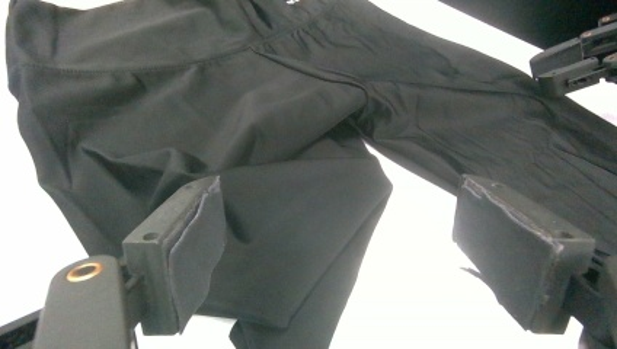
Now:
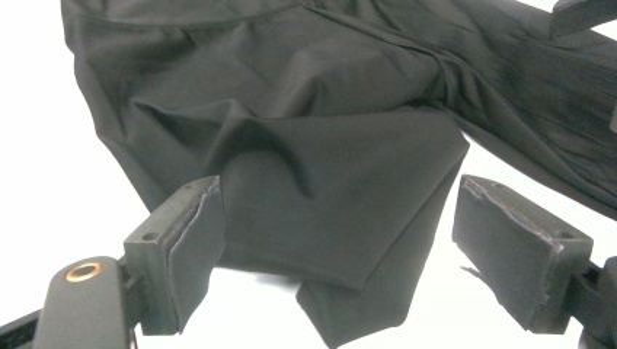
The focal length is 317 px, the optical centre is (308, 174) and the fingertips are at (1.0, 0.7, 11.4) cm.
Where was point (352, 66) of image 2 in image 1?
[293, 108]
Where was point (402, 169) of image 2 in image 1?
[329, 209]
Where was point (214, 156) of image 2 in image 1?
[155, 205]
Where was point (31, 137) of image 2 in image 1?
out of view
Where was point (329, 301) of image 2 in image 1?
[257, 339]
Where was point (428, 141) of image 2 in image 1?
[352, 186]
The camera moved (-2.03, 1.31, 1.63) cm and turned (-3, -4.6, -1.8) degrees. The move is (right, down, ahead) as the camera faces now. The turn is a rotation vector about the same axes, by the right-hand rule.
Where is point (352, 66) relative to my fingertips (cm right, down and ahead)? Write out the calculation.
Same point in image 1: (293, 108)
Lens distortion: small
Without the rotation = (293, 108) rotated by (3, 4.6, 1.8) degrees = (321, 90)
Shift in x = 321 − 352 = -31 px
Pixels from centre = 321 − 308 = 13 px
Depth = (focal length × move right − pixels from centre × move ahead) ÷ shift = (317 × (-2.03) − 13 × 1.63) ÷ (-31) = (-643.51 − 21.19) ÷ (-31) = -664.7 ÷ (-31) = 21.4 cm
Right of the camera = (x − centre x) × depth ÷ focal length = (352 − 308) × 21.4 ÷ 317 = 3.0 cm
Down from the camera = (y − centre y) × depth ÷ focal length = (66 − 174) × 21.4 ÷ 317 = -7.3 cm
Offset = (right, down, depth) − fingertips = (3.0, -7.3, 21.4) − (1.0, 0.7, 11.4) = (2.0, -8.0, 10.0) cm
If I closed now, would that point be between the fingertips? no
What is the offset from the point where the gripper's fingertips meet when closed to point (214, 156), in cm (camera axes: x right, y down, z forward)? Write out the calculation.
Same point in image 1: (155, 205)
Lens distortion: small
Without the rotation = (155, 205) rotated by (3, 4.6, 1.8) degrees = (185, 183)
Shift in x = 185 − 214 = -29 px
Pixels from centre = 185 − 308 = -123 px
Depth = (focal length × move right − pixels from centre × move ahead) ÷ shift = (317 × (-2.03) − (-123) × 1.63) ÷ (-29) = (-643.51 − (-200.49)) ÷ (-29) = -443.02 ÷ (-29) = 15.3 cm
Right of the camera = (x − centre x) × depth ÷ focal length = (214 − 308) × 15.3 ÷ 317 = -4.5 cm
Down from the camera = (y − centre y) × depth ÷ focal length = (156 − 174) × 15.3 ÷ 317 = -0.9 cm
Offset = (right, down, depth) − fingertips = (-4.5, -0.9, 15.3) − (1.0, 0.7, 11.4) = (-5.5, -1.6, 3.9) cm
If I closed now, would that point be between the fingertips? no
